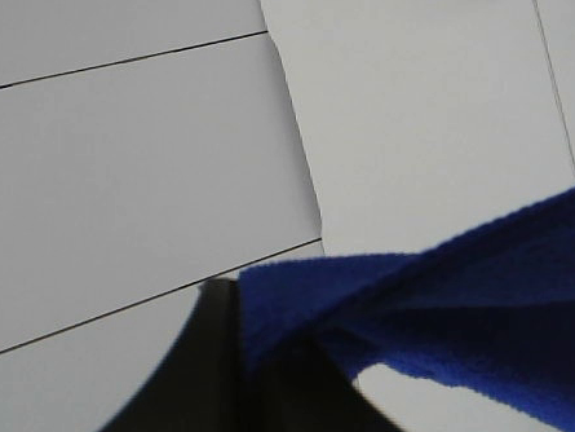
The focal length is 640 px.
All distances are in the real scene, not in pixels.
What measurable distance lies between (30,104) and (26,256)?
239mm

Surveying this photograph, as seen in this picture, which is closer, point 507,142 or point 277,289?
point 277,289

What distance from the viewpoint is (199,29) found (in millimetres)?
1077

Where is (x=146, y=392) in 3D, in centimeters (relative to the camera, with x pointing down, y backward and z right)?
(2.2, -8.2, -1.8)

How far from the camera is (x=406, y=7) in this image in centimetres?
79.9

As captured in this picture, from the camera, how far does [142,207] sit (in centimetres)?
105.4

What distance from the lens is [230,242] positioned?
3.684ft

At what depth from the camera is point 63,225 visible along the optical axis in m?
1.000

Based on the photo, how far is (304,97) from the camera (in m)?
1.107

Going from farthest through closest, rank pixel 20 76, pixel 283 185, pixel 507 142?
pixel 283 185 > pixel 20 76 > pixel 507 142

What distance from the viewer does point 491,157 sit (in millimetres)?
753

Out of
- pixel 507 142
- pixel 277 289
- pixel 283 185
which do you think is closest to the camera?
pixel 277 289

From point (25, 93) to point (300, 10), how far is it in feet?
1.515

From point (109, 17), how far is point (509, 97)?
25.42 inches

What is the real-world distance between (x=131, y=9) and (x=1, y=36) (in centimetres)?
21.0

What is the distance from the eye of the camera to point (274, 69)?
1.135 metres

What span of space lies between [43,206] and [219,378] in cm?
97.5

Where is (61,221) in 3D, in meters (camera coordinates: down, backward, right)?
(0.010, -0.998, -0.359)

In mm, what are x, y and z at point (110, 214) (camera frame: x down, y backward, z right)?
(-3, -1032, -290)

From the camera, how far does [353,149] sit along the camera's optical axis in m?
1.016

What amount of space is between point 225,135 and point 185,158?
84mm

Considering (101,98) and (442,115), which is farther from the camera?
(101,98)

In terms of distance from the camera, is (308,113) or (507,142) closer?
(507,142)
